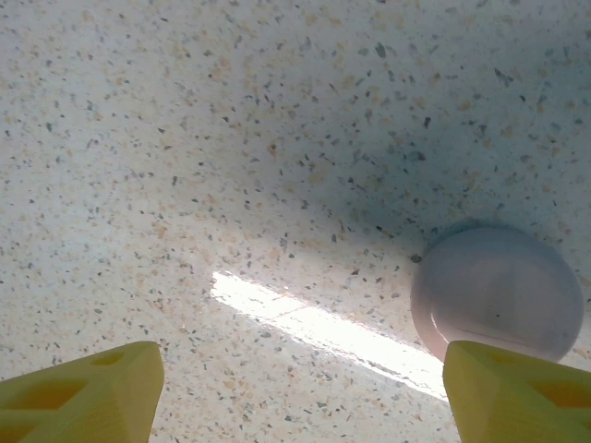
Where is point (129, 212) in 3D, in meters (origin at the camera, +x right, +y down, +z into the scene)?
(-0.077, -0.006, 0.165)

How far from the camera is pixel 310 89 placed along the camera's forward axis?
0.133 meters

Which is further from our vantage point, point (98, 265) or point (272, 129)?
point (98, 265)

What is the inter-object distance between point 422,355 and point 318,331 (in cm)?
4.1

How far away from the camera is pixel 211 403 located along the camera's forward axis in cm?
16.9

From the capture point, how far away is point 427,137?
0.408ft

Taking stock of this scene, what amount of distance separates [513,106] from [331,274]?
0.278ft

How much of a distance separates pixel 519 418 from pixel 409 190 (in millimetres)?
80

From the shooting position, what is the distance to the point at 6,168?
0.184m

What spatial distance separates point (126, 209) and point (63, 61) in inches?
2.90

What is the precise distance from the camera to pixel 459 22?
116 mm

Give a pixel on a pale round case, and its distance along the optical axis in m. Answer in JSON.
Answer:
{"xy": [498, 293], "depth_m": 0.125}

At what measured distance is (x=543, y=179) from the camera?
116 mm

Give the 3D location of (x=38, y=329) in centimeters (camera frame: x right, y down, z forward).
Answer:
(-14.1, 5.7, 19.5)

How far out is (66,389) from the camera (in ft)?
0.234

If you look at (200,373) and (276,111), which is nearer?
(276,111)

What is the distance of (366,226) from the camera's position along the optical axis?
0.444 feet
